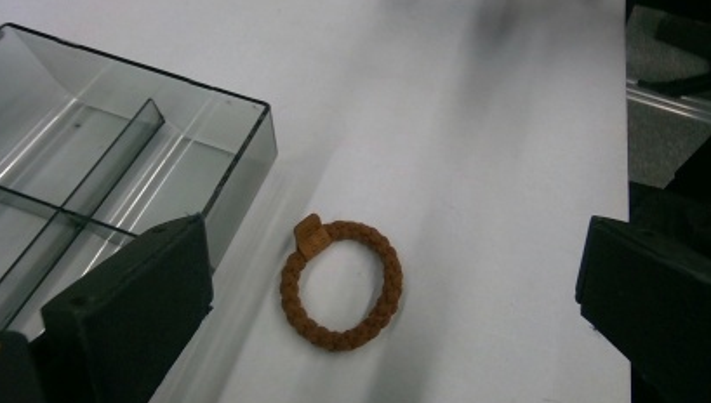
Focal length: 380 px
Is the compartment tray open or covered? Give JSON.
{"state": "open"}
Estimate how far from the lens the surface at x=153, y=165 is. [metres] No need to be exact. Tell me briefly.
The surface at x=153, y=165 appears at a camera distance of 0.18 metres.
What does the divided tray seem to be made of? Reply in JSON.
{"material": "clear plastic"}
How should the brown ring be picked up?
Pinch one side of its braided band gently between the gripper's jaws and lift it straight up.
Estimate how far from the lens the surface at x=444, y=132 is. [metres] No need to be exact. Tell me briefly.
From where the picture was taken, the surface at x=444, y=132 is about 0.20 metres away.
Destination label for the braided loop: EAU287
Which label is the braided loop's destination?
The braided loop should go to the place labelled EAU287.
